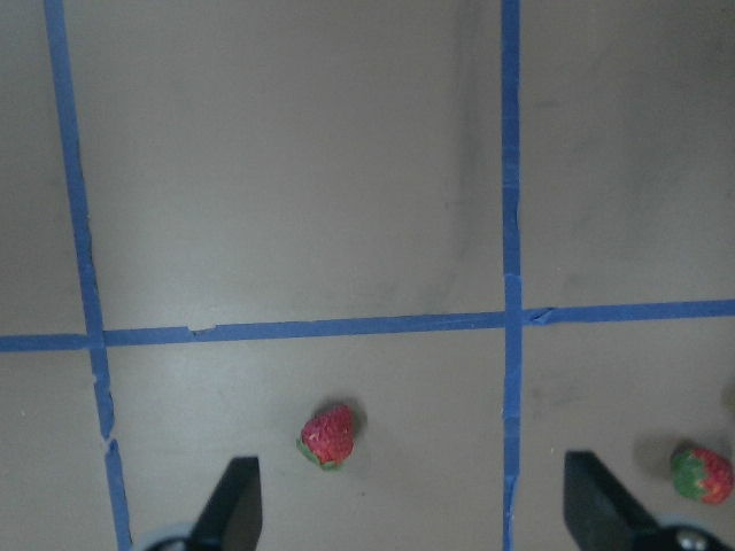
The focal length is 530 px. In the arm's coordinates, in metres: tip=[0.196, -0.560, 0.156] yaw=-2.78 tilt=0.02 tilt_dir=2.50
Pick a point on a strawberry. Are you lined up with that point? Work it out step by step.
Strawberry: pixel (327, 436)
Where the gripper would land: (388, 343)
Gap right in the picture ≈ -0.036 m
Gap up in the picture ≈ -0.046 m
Picture right, in the arm's axes = (cos(yaw), sin(yaw)) = (cos(-2.78), sin(-2.78)) = (-0.935, -0.354)
Picture up, in the arm's axes = (-sin(yaw), cos(yaw)) = (0.354, -0.935)
Move = gap right * picture right + gap up * picture up = -0.036 * (-0.935, -0.354) + (-0.046) * (0.354, -0.935) = (0.017, 0.056) m
New position = tip + move = (0.196, -0.560) + (0.017, 0.056) = (0.213, -0.504) m
Distance to move = sqrt(0.017^2 + 0.056^2) = 0.059 m
Lined up (within 0.02 m)? 0.059 >= 0.02, so no
